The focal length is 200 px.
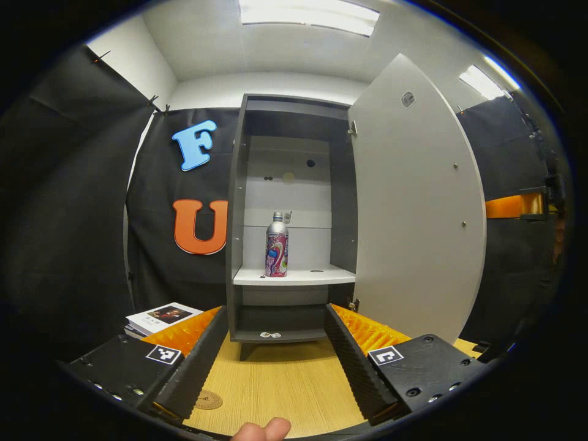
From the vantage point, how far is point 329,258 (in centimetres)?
76.6

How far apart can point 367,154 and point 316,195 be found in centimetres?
33.7

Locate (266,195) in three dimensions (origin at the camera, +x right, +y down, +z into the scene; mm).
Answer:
(-105, -109, 744)

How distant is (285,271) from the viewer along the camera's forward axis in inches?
20.61

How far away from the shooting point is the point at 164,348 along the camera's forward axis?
0.199 feet

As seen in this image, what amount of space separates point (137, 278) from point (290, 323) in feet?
2.662

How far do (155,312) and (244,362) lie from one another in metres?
0.371

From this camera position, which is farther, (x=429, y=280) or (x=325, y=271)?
(x=325, y=271)

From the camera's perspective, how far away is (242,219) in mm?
660

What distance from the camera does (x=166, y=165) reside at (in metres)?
0.840

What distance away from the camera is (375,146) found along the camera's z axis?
0.428 m

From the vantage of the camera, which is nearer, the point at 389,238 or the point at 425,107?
the point at 425,107

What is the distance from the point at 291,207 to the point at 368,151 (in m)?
0.388

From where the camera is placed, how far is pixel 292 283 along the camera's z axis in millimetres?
473

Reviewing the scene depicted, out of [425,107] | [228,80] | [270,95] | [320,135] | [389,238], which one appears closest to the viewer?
[425,107]

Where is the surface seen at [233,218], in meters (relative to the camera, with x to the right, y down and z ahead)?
(-0.144, -0.006, 0.446)

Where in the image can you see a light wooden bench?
(271, 386)

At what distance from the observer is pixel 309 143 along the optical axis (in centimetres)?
79.8
